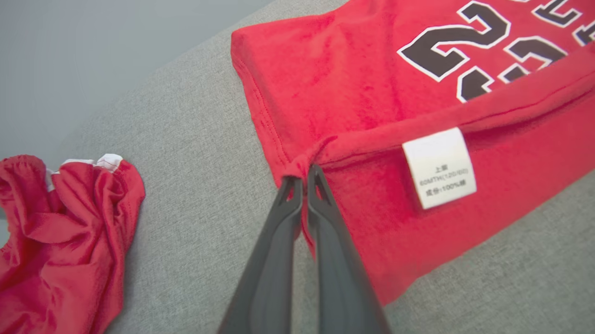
> Ranking the grey cushion near (515, 288) and the red garment near (71, 221) by distance from the camera, which comes out farther? Answer in a sentence.
My answer is the red garment.
> Camera-to-white care label near (440, 167) range? No need to be exact. Answer in a sentence.
Its depth is about 0.11 m.
> is the white care label near (440, 167) over 0.01 m wide
Yes or no?
yes
